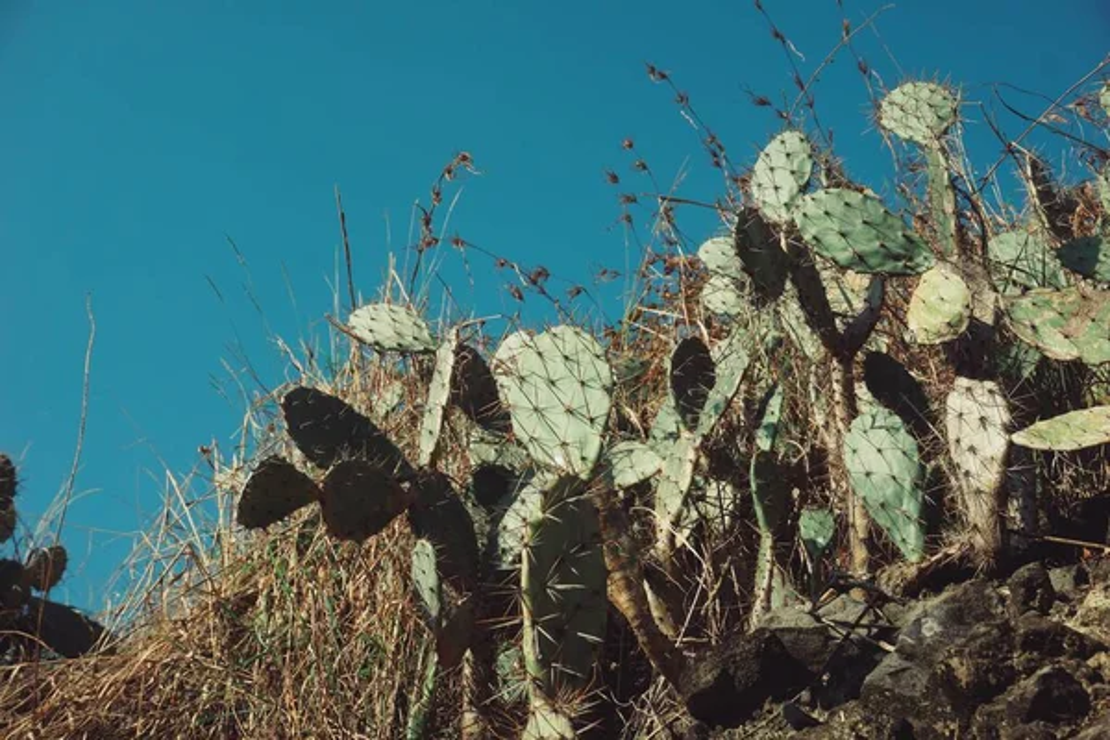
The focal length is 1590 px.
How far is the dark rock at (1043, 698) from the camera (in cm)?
257.6
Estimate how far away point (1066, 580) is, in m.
3.104
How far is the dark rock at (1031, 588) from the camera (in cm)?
299.0
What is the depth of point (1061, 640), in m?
2.732
